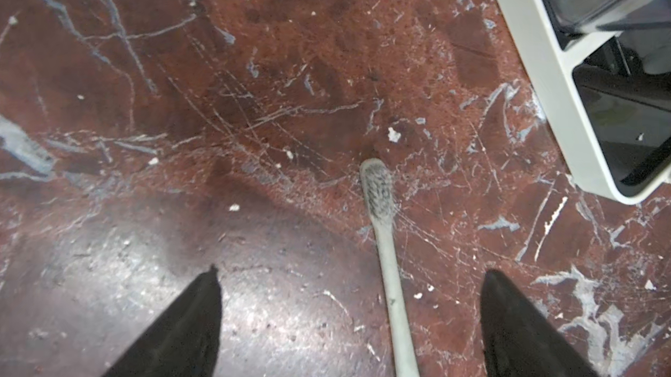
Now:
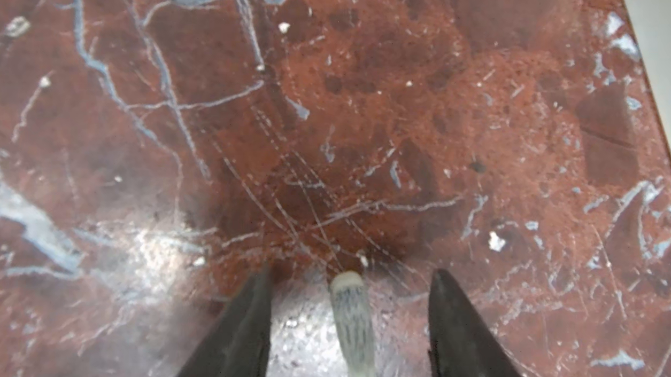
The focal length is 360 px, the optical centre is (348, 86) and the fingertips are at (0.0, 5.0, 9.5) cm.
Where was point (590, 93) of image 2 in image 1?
[456, 17]
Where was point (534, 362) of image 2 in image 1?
[433, 229]
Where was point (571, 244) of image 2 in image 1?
[452, 134]
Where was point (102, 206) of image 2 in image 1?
[69, 119]
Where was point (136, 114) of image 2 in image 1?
[91, 44]
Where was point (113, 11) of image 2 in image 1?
out of view
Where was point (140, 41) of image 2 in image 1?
out of view
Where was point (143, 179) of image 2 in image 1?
[102, 96]
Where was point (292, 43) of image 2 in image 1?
out of view
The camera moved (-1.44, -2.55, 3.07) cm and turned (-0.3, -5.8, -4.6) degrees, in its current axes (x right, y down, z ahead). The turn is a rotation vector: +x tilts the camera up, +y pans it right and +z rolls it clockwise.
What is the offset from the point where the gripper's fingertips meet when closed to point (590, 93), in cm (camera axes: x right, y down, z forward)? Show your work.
Same point in image 1: (456, 17)
Lens distortion: small
Without the rotation = (456, 17) rotated by (0.3, 5.8, 4.6) degrees = (503, 23)
Parallax in x = 503 − 590 = -87 px
Pixels from centre = 503 − 348 = 155 px
Depth = (focal length × move right − pixels from centre × move ahead) / parallax = (360 × (-1.44) − 155 × 3.07) / (-87) = (-518.4 − 475.85) / (-87) = -994.25 / (-87) = 11.4 cm
Right of the camera = (x − centre x) × depth / focal length = (590 − 348) × 11.4 / 360 = 7.7 cm
Down from the camera = (y − centre y) × depth / focal length = (93 − 86) × 11.4 / 360 = 0.2 cm
From the fingertips = (right, down, depth) − fingertips = (7.7, 0.2, 11.4) − (0.0, 5.0, 9.5) = (7.7, -4.8, 1.9) cm
If I closed now, would that point be between the fingertips? no
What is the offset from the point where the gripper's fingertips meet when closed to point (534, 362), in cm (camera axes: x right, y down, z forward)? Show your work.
Same point in image 1: (433, 229)
Lens distortion: small
Without the rotation = (433, 229) rotated by (0.3, 5.8, 4.6) degrees = (460, 239)
Parallax in y = 239 − 362 = -123 px
Pixels from centre = 239 − 86 = 153 px
Depth = (focal length × move down − pixels from centre × move ahead) / parallax = (360 × (-2.55) − 153 × 3.07) / (-123) = (-918 − 469.71) / (-123) = -1387.71 / (-123) = 11.3 cm
Right of the camera ≈ 5.9 cm
Down from the camera ≈ 8.2 cm
From the fingertips = (right, down, depth) − fingertips = (5.9, 8.2, 11.3) − (0.0, 5.0, 9.5) = (5.9, 3.2, 1.8) cm
If I closed now, would that point be between the fingertips? no
